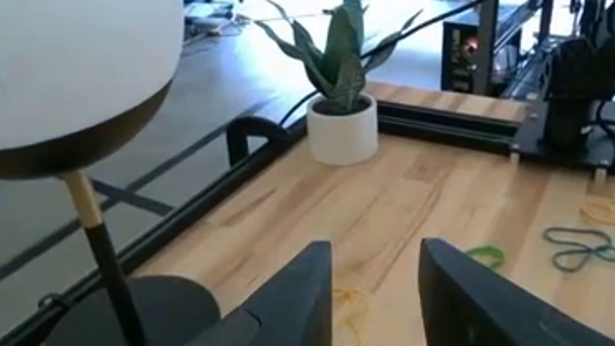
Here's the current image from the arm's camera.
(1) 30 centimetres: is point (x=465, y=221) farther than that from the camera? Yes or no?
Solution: Yes
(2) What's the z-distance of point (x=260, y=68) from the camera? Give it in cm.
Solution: Approx. 373.6 centimetres
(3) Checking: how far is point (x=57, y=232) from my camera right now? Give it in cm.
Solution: Approx. 220.8 centimetres
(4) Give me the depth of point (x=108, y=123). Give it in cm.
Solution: Approx. 30.8 centimetres
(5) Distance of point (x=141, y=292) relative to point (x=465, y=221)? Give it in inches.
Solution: Approx. 14.2 inches
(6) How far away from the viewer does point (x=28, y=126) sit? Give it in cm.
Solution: Approx. 28.4 centimetres
